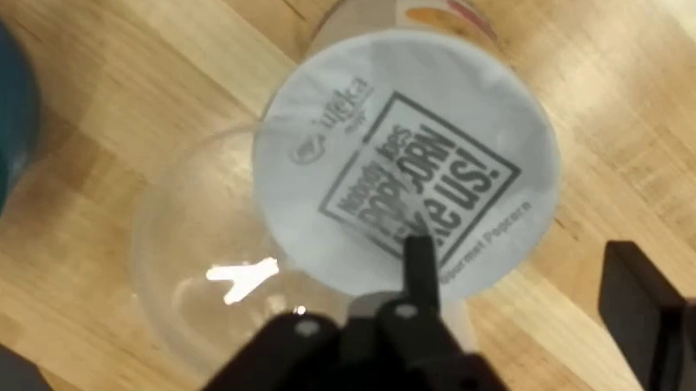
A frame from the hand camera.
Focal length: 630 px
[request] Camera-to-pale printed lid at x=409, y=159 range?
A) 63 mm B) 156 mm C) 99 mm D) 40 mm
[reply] B)
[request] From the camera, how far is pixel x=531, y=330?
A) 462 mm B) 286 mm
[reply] B)
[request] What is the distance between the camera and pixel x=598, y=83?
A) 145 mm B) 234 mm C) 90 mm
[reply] B)
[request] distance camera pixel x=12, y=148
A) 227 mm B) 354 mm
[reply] A)
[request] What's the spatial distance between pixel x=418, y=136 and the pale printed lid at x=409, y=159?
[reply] 7 mm
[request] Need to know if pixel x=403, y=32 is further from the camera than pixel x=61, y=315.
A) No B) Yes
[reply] A)
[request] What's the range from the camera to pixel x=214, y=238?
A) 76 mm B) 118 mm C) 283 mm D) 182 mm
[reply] C)
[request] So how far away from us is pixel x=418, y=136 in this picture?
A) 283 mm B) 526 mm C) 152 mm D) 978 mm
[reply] C)
